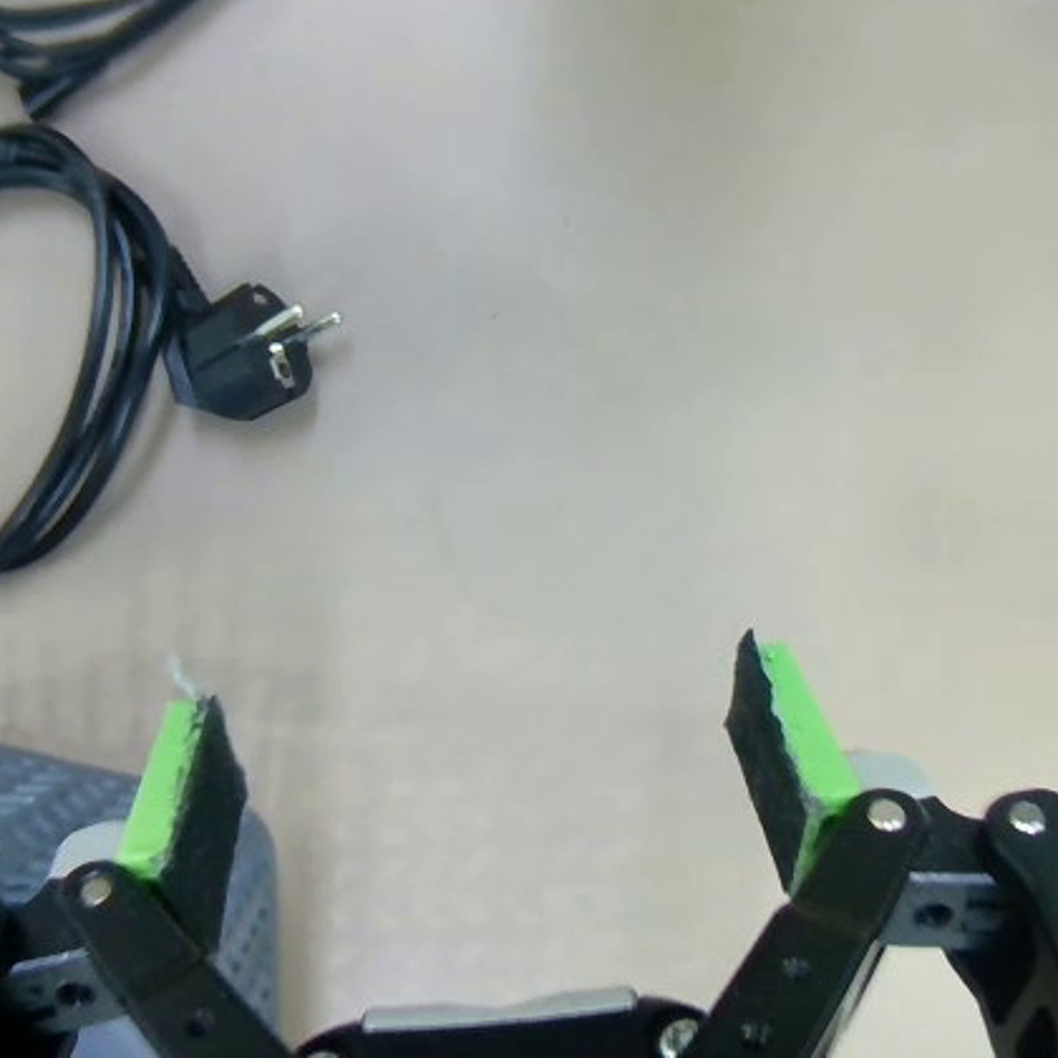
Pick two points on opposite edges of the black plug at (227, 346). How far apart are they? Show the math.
Actual span ≈ 4.3 cm
Edge pixels: (179, 328), (311, 378)
Apparent span = √((311 − 179)² + (378 − 328)²) = 141 px
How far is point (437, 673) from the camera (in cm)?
28.2
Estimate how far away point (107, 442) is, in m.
0.27
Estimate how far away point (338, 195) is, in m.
0.28
